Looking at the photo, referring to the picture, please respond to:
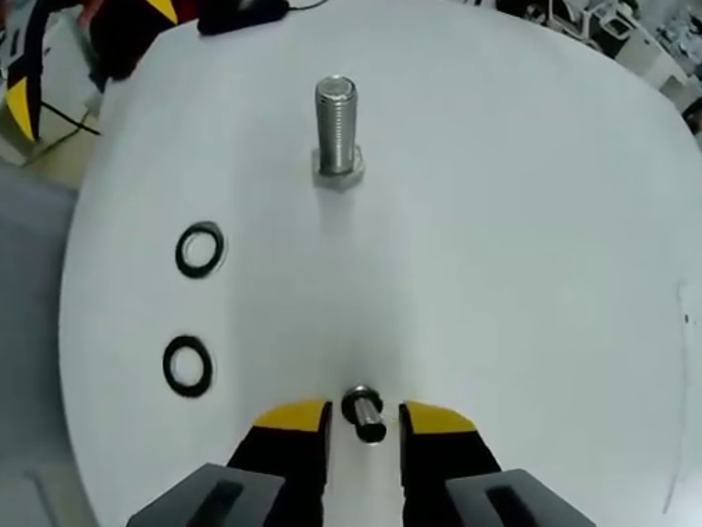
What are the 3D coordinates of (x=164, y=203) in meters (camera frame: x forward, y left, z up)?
(0.170, 0.127, 0.042)

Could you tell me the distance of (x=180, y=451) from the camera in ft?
0.40

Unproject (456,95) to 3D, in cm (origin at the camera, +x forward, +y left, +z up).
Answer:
(20.6, -8.7, 14.1)

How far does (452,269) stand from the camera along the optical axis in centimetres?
15.9

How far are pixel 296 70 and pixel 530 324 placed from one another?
0.854ft

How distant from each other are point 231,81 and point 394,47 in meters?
0.15

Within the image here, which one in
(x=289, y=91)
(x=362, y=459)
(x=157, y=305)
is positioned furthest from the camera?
(x=289, y=91)

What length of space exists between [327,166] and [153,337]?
5.66 inches

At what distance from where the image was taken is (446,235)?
0.542ft

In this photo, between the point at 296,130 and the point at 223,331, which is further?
the point at 296,130

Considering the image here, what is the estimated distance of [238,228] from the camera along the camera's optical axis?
0.538 feet

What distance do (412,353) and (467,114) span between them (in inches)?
7.23

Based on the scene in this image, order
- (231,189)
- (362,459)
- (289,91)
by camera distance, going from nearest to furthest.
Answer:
(362,459) → (231,189) → (289,91)

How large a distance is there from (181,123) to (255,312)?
0.17 metres

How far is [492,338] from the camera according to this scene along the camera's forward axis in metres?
0.15

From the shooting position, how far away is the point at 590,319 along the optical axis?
0.15m

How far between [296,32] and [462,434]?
346mm

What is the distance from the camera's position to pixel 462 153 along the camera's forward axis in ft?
0.61

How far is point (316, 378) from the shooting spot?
140 millimetres

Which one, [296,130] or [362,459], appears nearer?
[362,459]

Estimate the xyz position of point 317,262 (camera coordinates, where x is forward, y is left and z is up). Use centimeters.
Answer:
(15.9, 1.8, 0.1)

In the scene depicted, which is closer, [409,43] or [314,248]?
[314,248]

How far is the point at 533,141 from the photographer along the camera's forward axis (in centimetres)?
19.5
